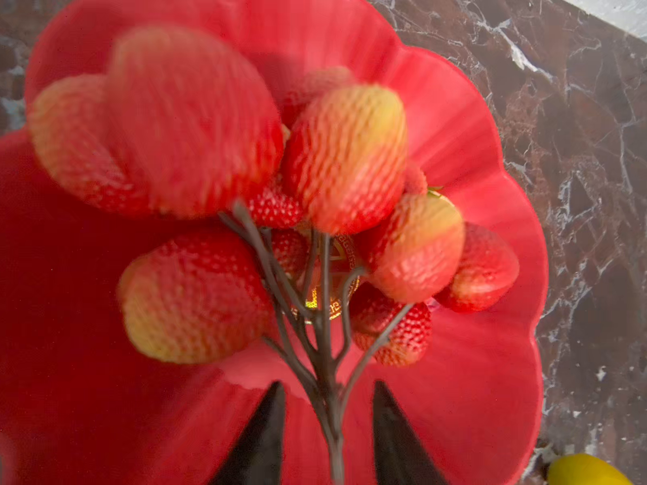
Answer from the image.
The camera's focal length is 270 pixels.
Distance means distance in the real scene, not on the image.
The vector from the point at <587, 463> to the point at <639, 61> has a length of 50.9 centimetres.
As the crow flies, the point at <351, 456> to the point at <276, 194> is 12.3 centimetres.
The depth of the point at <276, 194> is 8.6 centimetres.
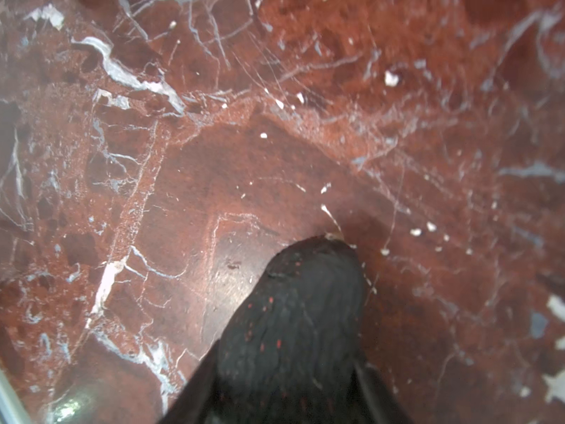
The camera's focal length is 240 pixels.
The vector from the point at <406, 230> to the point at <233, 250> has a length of 8.5 centimetres.
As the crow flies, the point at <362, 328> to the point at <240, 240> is 7.1 centimetres.
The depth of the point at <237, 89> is 13.5 centimetres.
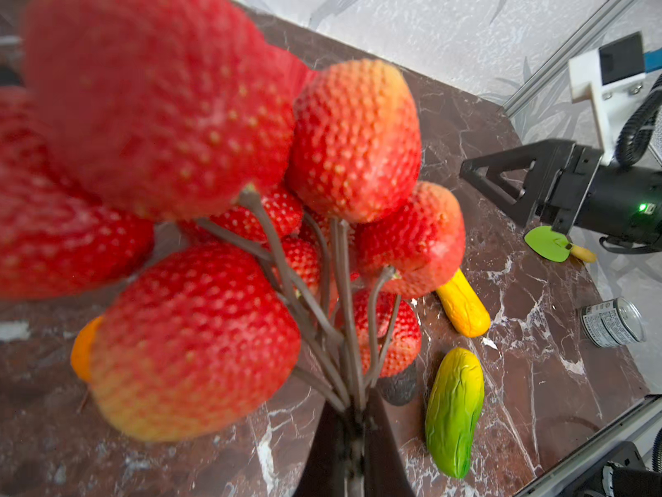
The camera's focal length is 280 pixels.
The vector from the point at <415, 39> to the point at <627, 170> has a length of 52.9 centimetres.
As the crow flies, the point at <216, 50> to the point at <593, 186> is 28.7 centimetres.
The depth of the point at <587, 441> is 37.4 centimetres.
